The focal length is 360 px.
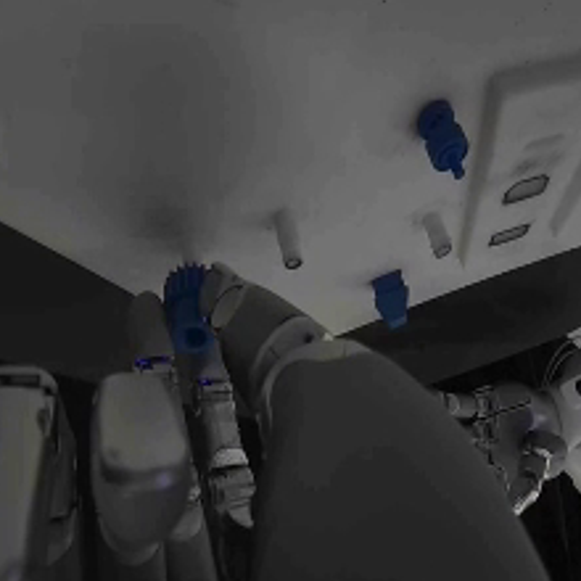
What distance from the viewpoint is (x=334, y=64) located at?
0.322 ft

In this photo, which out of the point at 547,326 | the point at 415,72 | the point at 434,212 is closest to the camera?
the point at 415,72

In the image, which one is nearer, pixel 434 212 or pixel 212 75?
pixel 212 75

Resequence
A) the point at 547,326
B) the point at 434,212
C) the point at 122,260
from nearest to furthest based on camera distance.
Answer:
the point at 122,260, the point at 434,212, the point at 547,326

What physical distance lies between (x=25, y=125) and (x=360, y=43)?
3.64 inches

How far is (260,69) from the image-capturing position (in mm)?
94

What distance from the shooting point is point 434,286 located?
0.25 m

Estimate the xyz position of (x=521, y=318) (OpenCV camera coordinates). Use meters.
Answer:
(0.289, 0.014, 0.393)

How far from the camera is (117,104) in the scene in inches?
3.47

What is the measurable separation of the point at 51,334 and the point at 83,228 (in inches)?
3.23

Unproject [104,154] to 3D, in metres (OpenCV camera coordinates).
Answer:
(-0.055, -0.036, 0.099)

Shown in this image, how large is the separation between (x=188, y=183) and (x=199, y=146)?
0.01 metres

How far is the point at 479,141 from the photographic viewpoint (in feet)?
0.43

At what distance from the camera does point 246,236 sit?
0.15 metres

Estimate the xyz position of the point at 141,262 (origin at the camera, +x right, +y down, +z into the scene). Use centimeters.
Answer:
(-6.3, -1.2, 14.6)

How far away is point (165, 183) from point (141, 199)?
10 millimetres

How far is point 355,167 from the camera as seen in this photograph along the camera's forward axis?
13.7cm

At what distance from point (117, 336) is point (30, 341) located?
5.2 cm

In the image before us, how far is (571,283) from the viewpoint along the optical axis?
1.036ft

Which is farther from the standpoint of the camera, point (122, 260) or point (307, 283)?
point (307, 283)

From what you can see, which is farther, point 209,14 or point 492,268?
point 492,268

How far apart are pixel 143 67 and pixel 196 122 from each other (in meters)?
0.02

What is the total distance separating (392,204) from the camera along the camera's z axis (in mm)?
161
